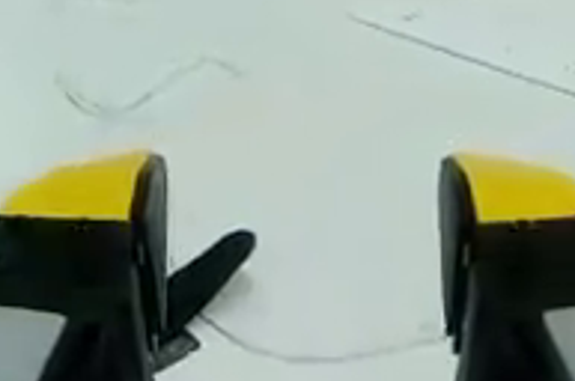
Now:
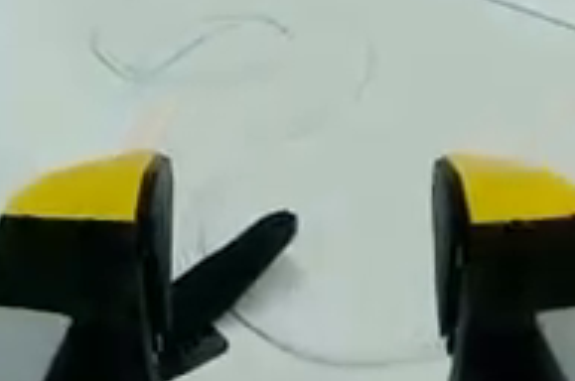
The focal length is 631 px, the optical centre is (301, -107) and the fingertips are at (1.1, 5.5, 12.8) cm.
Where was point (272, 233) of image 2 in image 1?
[233, 249]
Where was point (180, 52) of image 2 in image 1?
[143, 91]
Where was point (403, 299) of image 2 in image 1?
[355, 307]
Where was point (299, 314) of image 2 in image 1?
[263, 320]
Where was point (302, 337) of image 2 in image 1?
[270, 340]
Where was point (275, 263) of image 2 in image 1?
[235, 276]
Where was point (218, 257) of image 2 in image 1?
[190, 270]
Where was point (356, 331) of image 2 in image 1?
[319, 336]
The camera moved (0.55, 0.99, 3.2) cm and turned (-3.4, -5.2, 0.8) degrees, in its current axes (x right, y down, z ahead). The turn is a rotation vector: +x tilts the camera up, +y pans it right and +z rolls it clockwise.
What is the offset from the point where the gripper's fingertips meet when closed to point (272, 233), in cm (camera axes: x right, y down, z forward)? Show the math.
In image 1: (233, 249)
Lens distortion: too large to triangulate
Estimated depth ≈ 18.4 cm
Right of the camera ≈ -0.9 cm
Down from the camera ≈ 11.1 cm
From the fingertips = (right, down, depth) − fingertips = (-0.9, 11.1, 18.4) − (1.1, 5.5, 12.8) = (-2.0, 5.6, 5.6) cm
Would closing now pinch that exact spot? no
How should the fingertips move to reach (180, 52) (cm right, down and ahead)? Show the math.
In image 1: (143, 91)
Lens distortion: too large to triangulate
Estimated depth ≈ 32.3 cm
Right of the camera ≈ -6.4 cm
Down from the camera ≈ 8.4 cm
From the fingertips = (right, down, depth) − fingertips = (-6.4, 8.4, 32.3) − (1.1, 5.5, 12.8) = (-7.5, 2.9, 19.5) cm
Would closing now pinch that exact spot? no
